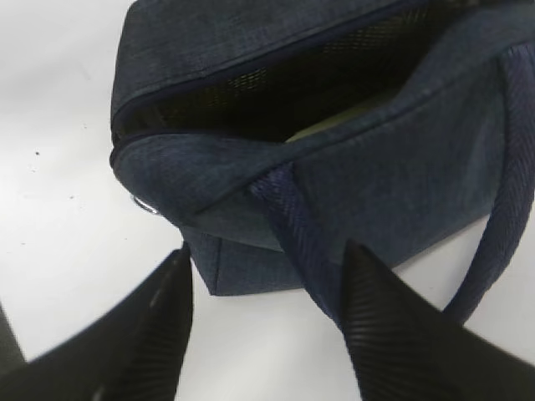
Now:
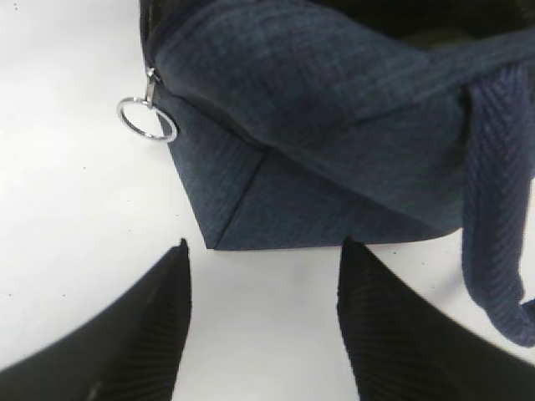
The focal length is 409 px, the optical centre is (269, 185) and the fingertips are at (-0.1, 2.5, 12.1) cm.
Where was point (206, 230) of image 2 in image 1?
[205, 280]
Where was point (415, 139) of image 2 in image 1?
[239, 217]
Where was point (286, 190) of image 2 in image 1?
[242, 248]
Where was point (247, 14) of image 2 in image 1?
[142, 151]
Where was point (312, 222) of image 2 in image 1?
[274, 270]
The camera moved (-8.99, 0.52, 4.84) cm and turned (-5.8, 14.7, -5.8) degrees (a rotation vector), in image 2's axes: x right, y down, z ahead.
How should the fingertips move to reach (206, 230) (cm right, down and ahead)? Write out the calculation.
Same point in image 1: (205, 280)
Lens distortion: small
With the camera's turn undone = (205, 280) rotated by (5.8, -14.7, 5.8) degrees = (85, 230)
Shift in x = 85 - 206 = -121 px
Pixels from centre = 85 - 269 = -184 px
Depth = (focal length * move right - pixels from centre * move ahead) / shift = (409 * (-8.99) - (-184) * 4.84) / (-121) = (-3676.91 - (-890.56)) / (-121) = -2786.35 / (-121) = 23.0 cm
Right of the camera = (x - centre x) * depth / focal length = (206 - 269) * 23.0 / 409 = -3.5 cm
Down from the camera = (y - centre y) * depth / focal length = (230 - 185) * 23.0 / 409 = 2.5 cm
Offset = (right, down, depth) - fingertips = (-3.5, 2.5, 23.0) - (-0.1, 2.5, 12.1) = (-3.4, 0.0, 10.9) cm
Would the fingertips close on that exact spot? no
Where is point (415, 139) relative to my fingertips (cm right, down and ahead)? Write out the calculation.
Same point in image 1: (239, 217)
Lens distortion: small
With the camera's turn undone = (239, 217) rotated by (5.8, -14.7, 5.8) degrees = (128, 167)
Shift in x = 128 - 415 = -287 px
Pixels from centre = 128 - 269 = -141 px
Depth = (focal length * move right - pixels from centre * move ahead) / shift = (409 * (-8.99) - (-141) * 4.84) / (-287) = (-3676.91 - (-682.44)) / (-287) = -2994.47 / (-287) = 10.4 cm
Right of the camera = (x - centre x) * depth / focal length = (415 - 269) * 10.4 / 409 = 3.7 cm
Down from the camera = (y - centre y) * depth / focal length = (139 - 185) * 10.4 / 409 = -1.2 cm
Offset = (right, down, depth) - fingertips = (3.7, -1.2, 10.4) - (-0.1, 2.5, 12.1) = (3.8, -3.7, -1.7) cm
Would the fingertips close on that exact spot? no
